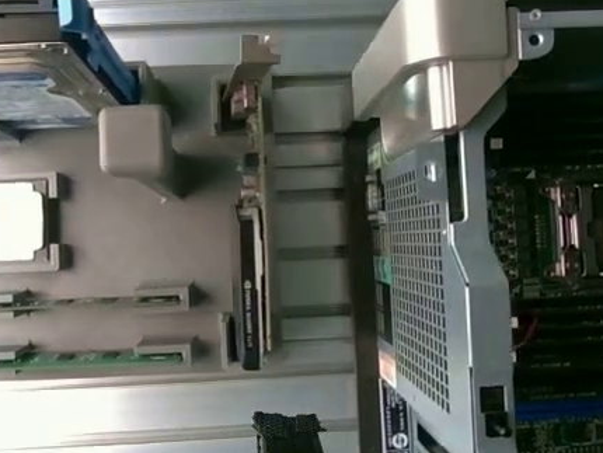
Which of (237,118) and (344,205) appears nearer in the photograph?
(237,118)

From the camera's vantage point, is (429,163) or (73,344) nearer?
(429,163)

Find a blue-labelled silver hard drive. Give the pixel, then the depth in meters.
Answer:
(3, 89), 0.265 meters

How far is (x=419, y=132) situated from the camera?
0.257 meters

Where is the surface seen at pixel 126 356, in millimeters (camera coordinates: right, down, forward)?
(-112, 83, 345)

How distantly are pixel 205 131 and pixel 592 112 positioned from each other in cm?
26.0

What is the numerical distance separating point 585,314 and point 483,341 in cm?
20.0

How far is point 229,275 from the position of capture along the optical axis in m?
0.365

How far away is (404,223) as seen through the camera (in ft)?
0.979

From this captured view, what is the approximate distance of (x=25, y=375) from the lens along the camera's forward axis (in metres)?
0.354

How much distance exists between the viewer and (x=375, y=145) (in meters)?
0.349

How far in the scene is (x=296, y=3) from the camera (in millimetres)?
390

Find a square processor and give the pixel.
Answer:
[11,223]

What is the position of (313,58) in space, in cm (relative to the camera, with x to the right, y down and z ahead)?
(0.8, -11.8, 38.9)

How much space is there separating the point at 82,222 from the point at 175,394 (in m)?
0.132

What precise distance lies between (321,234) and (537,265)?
145 millimetres

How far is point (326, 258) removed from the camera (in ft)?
1.259

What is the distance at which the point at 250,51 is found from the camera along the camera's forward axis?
0.256m

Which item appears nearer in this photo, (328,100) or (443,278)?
(443,278)

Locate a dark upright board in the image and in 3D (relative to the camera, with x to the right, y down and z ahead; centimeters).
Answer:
[251,293], at (-2.7, 3.6, 29.8)
